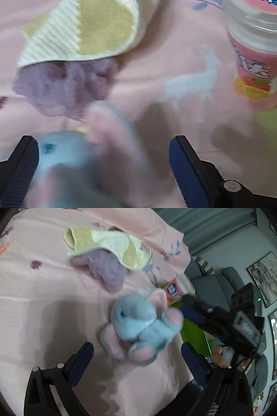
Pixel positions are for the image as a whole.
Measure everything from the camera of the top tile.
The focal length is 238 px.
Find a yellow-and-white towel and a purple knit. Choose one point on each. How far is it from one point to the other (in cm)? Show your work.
Yellow-and-white towel: pixel (92, 18), depth ~ 22.9 cm
Purple knit: pixel (69, 83), depth ~ 20.9 cm
Offset in the image plane ~ 6.6 cm
Depth offset = 22.9 - 20.9 = 2.0 cm
Distance = sqrt(offset in the image plane**2 + depth offset**2) = sqrt(6.6**2 + 2.0**2) = 6.9 cm
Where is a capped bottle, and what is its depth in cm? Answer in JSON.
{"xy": [268, 33], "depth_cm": 9.7}
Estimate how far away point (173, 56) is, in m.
0.23
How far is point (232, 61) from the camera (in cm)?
19.8
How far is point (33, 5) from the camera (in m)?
0.42
